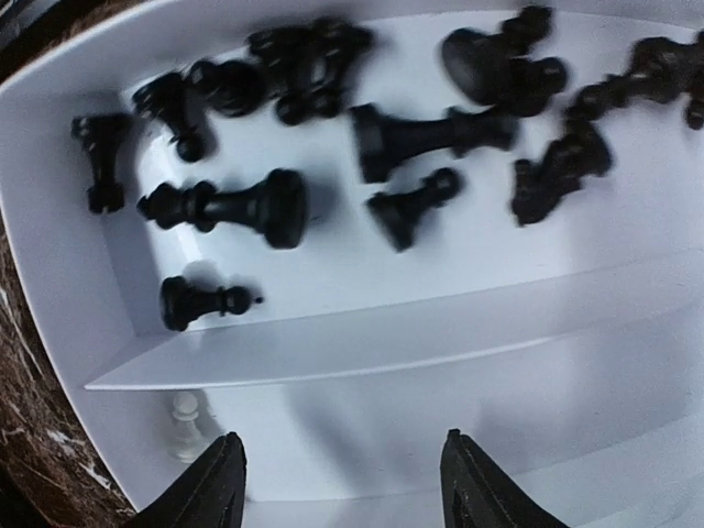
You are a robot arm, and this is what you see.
> What's the camera depth reading for point (513, 256)? Report lengths in centimeters. Leave out the unit.
9.5
> What's the camera depth reading for point (362, 36)? Report lengths in centimeters. Leave out the unit.
7.9
> What's the distance to point (513, 157) from the camera position? Report lengths in centimeters. Leave out the unit.
8.8
> How far is point (399, 138) from me, looking through this camera? Report lengths in centimeters. Leave out the unit.
8.0
> Could you work out the distance between point (464, 87) and point (496, 188)? Report lengths in centimeters. Leave out the unit.
2.7
> Are the camera and point (369, 366) separated by more than 20 cm? (Y/N)
N.
